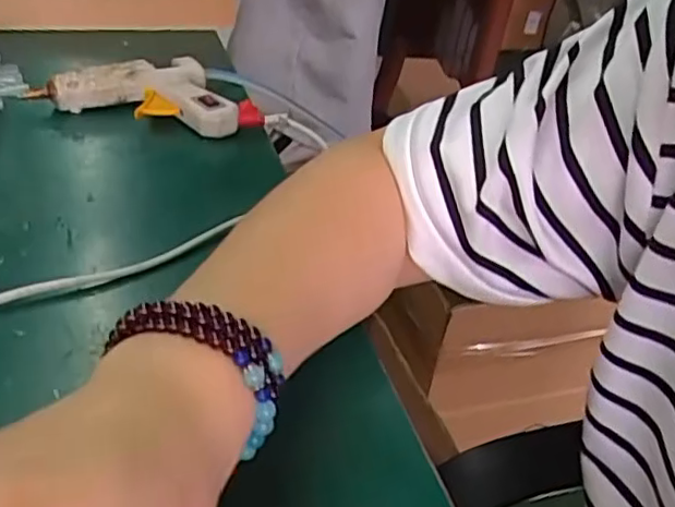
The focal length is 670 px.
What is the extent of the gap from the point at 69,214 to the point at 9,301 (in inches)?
3.23

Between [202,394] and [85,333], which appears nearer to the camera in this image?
[202,394]

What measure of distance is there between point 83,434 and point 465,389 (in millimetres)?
861

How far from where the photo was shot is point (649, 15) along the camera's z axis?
0.25 m

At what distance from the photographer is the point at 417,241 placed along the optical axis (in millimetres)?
311

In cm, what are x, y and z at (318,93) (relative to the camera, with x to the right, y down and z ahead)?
(-3.0, -25.5, 106.3)

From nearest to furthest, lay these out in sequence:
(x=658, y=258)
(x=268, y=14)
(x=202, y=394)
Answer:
(x=202, y=394)
(x=658, y=258)
(x=268, y=14)

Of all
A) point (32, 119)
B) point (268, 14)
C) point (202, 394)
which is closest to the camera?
point (202, 394)

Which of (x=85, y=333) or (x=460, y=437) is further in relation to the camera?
(x=460, y=437)

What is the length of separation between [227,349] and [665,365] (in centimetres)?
17.5

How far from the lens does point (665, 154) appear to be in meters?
0.24

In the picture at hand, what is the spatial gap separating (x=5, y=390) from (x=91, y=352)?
0.04 meters

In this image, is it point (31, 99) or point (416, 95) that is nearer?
point (31, 99)

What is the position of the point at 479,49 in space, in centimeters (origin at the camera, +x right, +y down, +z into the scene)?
(24.3, -35.0, 115.4)

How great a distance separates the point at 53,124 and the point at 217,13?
0.28 m

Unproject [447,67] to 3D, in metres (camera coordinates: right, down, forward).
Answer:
(0.202, -0.342, 1.232)

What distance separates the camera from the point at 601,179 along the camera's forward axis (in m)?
0.26

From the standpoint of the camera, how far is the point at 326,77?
3.458ft

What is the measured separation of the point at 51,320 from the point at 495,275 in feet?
0.69

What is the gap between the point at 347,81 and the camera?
1.09m

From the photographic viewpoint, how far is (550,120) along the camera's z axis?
26.8cm

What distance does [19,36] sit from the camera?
25.35 inches

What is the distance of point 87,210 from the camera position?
39.5 centimetres
